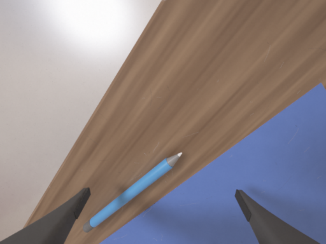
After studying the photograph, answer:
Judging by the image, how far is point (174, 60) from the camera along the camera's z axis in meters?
0.093

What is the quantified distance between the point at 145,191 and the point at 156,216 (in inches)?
1.39

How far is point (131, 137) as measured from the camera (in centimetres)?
11.4

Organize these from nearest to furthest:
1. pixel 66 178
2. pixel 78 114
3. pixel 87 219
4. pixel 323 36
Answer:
pixel 323 36 < pixel 66 178 < pixel 87 219 < pixel 78 114

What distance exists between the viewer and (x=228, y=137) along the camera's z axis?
0.372ft

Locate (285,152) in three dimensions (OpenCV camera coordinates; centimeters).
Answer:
(9.6, 2.4, 11.8)

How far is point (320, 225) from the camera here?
0.151 m

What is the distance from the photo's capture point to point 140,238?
0.161 meters

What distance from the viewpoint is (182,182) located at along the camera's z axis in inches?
5.16

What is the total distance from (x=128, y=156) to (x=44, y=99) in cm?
82.0

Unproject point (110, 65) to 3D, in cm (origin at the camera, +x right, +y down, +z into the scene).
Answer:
(-23.3, -25.0, 66.1)

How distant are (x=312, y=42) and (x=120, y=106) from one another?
123 mm

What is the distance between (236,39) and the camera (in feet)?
0.289

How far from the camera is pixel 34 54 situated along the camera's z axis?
64.7cm

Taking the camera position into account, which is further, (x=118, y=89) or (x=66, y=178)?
(x=66, y=178)

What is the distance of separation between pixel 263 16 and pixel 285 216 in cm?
17.6

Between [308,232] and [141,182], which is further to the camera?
[308,232]
